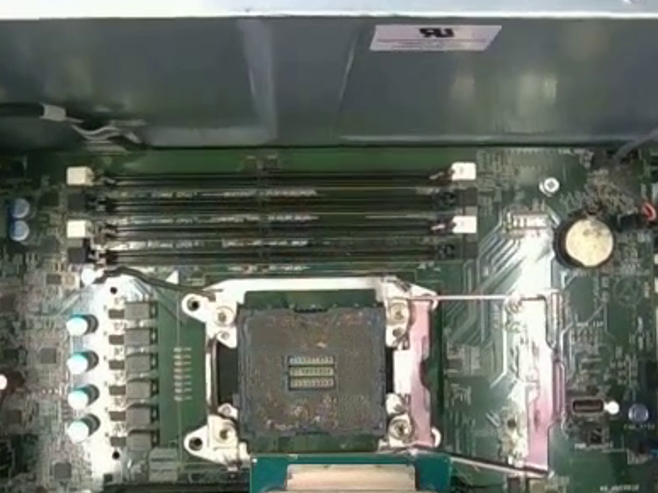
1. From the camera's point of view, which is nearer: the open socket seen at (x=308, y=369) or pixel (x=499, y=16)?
Pixel (x=499, y=16).
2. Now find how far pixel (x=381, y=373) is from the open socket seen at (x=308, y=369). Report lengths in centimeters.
~3.0 cm.
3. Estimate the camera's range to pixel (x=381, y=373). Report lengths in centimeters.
~27.2 cm.
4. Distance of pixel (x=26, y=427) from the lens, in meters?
~0.266 m.
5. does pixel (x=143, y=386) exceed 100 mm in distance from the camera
Yes.
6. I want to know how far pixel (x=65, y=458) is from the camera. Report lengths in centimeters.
~26.6 cm.
